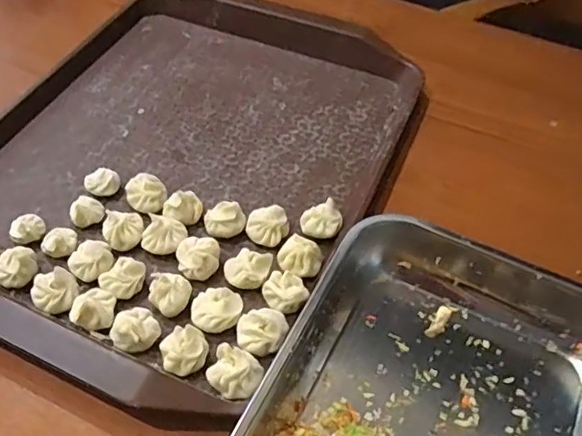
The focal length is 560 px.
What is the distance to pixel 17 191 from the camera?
40.6cm

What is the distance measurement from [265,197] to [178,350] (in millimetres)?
153

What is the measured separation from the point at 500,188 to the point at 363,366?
0.732ft

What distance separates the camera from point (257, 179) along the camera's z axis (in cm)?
44.7

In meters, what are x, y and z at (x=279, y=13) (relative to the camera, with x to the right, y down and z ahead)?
(-0.015, -0.202, 0.579)

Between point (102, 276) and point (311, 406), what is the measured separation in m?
0.16

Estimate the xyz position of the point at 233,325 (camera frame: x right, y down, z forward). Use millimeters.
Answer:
(-36, 68, 346)

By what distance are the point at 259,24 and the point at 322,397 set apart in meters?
0.40

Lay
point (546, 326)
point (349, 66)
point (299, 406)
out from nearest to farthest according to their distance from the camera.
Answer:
point (299, 406) → point (546, 326) → point (349, 66)

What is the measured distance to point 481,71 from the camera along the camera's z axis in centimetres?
61.6

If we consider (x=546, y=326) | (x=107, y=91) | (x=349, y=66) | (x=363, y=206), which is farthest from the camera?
(x=349, y=66)

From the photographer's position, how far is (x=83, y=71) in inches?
20.30

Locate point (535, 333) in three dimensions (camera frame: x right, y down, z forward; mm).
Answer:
(154, 75, 387)

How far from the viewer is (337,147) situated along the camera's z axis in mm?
485

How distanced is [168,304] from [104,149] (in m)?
0.17

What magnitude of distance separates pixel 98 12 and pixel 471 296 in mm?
499

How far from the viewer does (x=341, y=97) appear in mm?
534

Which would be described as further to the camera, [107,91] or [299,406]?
[107,91]

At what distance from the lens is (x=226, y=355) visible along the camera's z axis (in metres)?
0.33

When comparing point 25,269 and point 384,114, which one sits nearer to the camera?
point 25,269

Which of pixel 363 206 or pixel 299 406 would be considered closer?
pixel 299 406

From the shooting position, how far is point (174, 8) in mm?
587

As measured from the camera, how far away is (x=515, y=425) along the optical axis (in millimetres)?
343
